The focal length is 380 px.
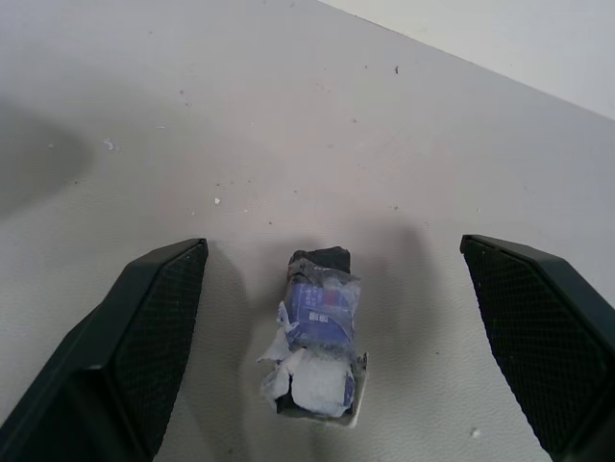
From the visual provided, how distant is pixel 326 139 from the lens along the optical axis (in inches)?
5.32

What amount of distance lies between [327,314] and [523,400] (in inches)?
1.66

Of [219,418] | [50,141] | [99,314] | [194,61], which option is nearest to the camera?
[99,314]

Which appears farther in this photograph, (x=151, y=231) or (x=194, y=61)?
(x=194, y=61)

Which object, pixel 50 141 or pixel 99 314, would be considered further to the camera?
pixel 50 141

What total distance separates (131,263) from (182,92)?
7.9 centimetres

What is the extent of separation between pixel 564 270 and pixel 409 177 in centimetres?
7.0

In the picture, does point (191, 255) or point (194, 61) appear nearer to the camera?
point (191, 255)

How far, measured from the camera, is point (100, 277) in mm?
93

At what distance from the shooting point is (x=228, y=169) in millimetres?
118

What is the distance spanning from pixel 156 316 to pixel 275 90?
103mm

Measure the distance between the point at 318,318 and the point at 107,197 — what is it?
0.07 meters

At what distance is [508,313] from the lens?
79mm

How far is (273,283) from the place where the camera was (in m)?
0.10

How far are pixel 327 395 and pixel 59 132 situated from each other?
0.11 m

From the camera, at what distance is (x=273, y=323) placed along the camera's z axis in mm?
97

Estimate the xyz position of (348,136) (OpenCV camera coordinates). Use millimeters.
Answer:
(17, -34, 138)

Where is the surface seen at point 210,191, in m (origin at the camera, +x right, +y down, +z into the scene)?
(-0.027, -0.012, 0.113)

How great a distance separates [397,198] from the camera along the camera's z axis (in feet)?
0.41

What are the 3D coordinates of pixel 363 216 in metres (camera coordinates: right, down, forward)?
(0.019, -0.005, 0.120)

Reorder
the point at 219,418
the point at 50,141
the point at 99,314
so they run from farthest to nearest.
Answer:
the point at 50,141, the point at 219,418, the point at 99,314

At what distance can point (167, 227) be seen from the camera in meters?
0.10

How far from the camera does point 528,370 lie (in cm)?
7.2
